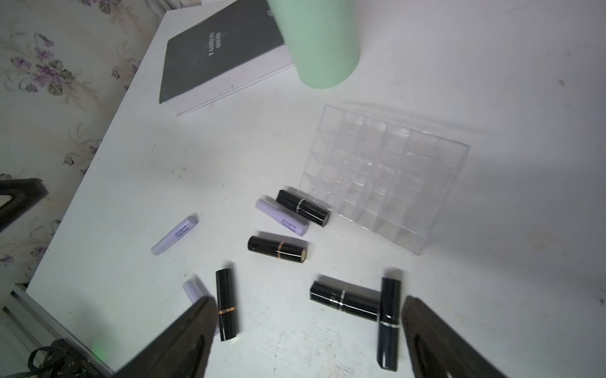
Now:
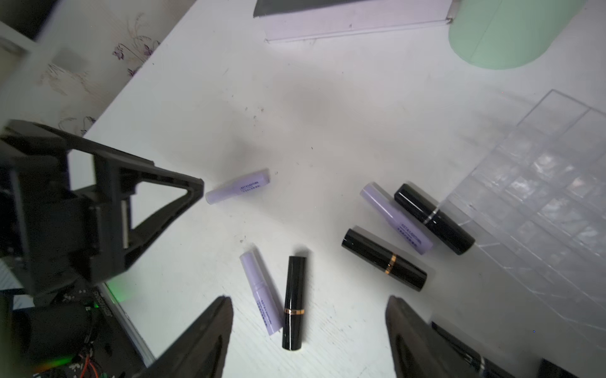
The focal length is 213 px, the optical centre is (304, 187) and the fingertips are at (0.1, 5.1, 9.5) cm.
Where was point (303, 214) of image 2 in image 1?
[224, 237]
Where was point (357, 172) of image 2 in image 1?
[253, 192]
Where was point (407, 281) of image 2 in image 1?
[293, 258]
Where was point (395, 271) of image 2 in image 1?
[282, 254]
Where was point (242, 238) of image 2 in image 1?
[185, 273]
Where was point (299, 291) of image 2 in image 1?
[226, 294]
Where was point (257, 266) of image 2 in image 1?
[197, 289]
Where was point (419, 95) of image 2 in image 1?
[285, 122]
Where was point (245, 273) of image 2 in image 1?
[188, 297]
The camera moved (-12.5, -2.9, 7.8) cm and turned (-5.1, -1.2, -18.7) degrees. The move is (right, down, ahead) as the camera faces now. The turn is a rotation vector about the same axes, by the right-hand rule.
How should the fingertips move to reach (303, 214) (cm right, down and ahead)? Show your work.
Same point in image 1: (224, 237)
Lens distortion: small
With the camera's turn undone = (224, 237) rotated by (5.1, 1.2, 18.7) degrees = (221, 191)
Disparity in x = 221 - 303 = -82 px
Pixels from centre = 221 - 304 = -83 px
Depth = (focal length * move right - pixels from centre * move ahead) / disparity = (213 * (-12.5) - (-83) * 7.8) / (-82) = (-2662.5 - (-647.4)) / (-82) = -2015.1 / (-82) = 24.6 cm
Right of the camera ≈ -0.1 cm
Down from the camera ≈ 2.8 cm
From the fingertips = (right, down, depth) - fingertips = (-0.1, 2.8, 24.6) - (0.1, 5.1, 9.5) = (-0.2, -2.3, 15.1) cm
If I closed now, would that point be between the fingertips? no
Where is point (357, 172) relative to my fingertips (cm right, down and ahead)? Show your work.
Same point in image 1: (253, 192)
Lens distortion: small
With the camera's turn undone = (253, 192) rotated by (5.1, 1.2, 18.7) degrees = (262, 157)
Disparity in x = 262 - 357 = -95 px
Pixels from centre = 262 - 304 = -42 px
Depth = (focal length * move right - pixels from centre * move ahead) / disparity = (213 * (-12.5) - (-42) * 7.8) / (-95) = (-2662.5 - (-327.6)) / (-95) = -2334.9 / (-95) = 24.6 cm
Right of the camera = (x - centre x) * depth / focal length = (357 - 304) * 24.6 / 213 = 6.1 cm
Down from the camera = (y - centre y) * depth / focal length = (172 - 187) * 24.6 / 213 = -1.7 cm
From the fingertips = (right, down, depth) - fingertips = (6.1, -1.7, 24.6) - (0.1, 5.1, 9.5) = (6.0, -6.8, 15.1) cm
If I closed now, would that point be between the fingertips? no
